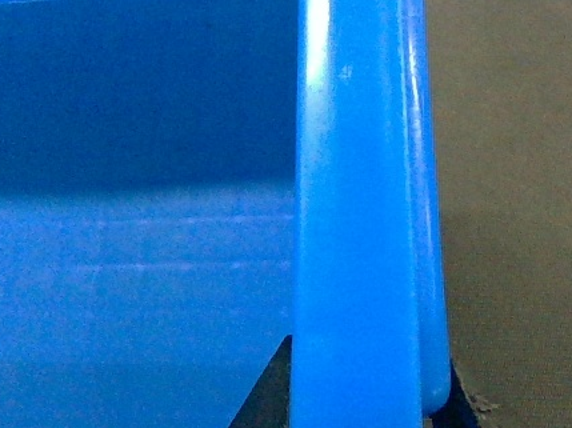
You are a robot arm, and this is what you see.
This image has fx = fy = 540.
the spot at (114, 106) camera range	26.9 cm.
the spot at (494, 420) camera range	7.3 cm.
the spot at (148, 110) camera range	26.5 cm.
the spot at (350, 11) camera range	8.0 cm.
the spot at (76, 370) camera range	22.7 cm.
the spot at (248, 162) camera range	24.4 cm.
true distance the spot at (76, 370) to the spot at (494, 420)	19.7 cm.
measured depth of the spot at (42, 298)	24.1 cm.
